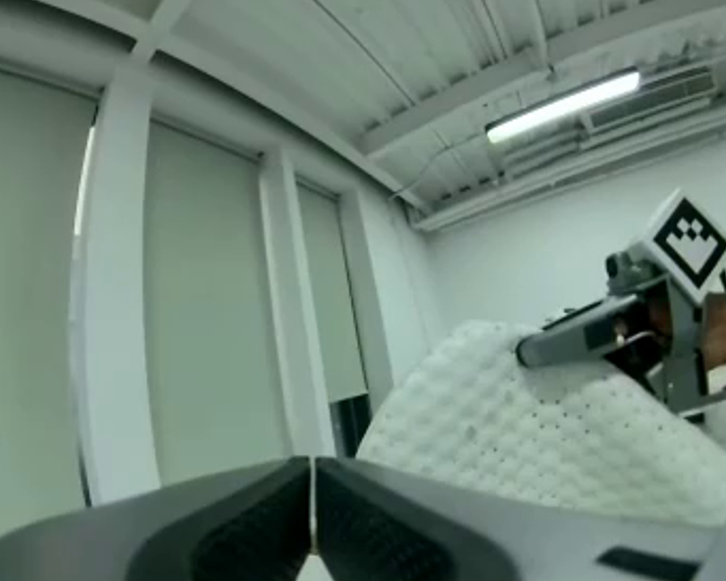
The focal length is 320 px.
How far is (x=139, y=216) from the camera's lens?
3.302ft

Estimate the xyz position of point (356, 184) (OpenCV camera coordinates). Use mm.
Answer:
(-39, -826, 2437)

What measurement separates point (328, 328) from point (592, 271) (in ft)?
7.962

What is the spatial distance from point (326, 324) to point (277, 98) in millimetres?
1351

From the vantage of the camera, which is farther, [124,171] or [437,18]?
[437,18]

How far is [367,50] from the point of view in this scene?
62.51 inches

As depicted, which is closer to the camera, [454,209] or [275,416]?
[275,416]

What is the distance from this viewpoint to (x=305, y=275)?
5.476 feet

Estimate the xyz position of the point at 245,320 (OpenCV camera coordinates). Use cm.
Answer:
(-57.2, 14.6, 149.9)

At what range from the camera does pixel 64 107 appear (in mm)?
895

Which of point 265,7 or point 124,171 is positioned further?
point 265,7

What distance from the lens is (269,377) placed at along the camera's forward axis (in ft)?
5.014

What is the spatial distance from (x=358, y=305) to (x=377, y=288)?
18.7 cm

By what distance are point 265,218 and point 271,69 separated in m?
0.862

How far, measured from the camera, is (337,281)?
220.8 cm

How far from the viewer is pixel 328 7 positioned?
1293 mm

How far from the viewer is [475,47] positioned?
1.682m
